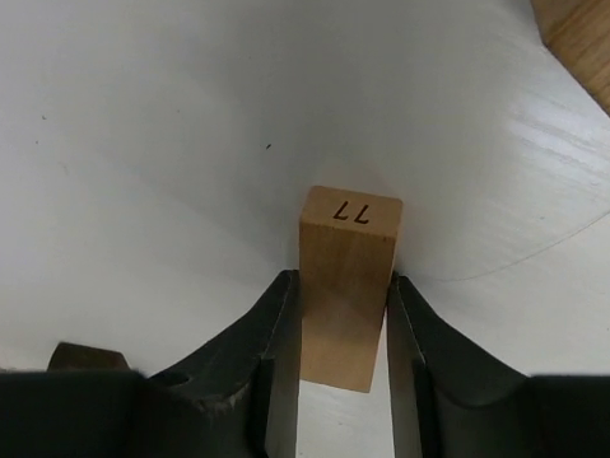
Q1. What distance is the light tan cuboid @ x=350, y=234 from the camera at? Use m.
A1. ~0.119 m

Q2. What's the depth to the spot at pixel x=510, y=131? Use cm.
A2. ~10.5 cm

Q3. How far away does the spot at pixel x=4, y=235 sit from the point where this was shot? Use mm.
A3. ~178 mm

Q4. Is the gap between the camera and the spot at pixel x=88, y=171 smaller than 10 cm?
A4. No

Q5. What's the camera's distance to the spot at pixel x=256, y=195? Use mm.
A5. ~137 mm

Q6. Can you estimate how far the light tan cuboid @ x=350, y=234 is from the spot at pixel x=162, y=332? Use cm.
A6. ~10.8 cm

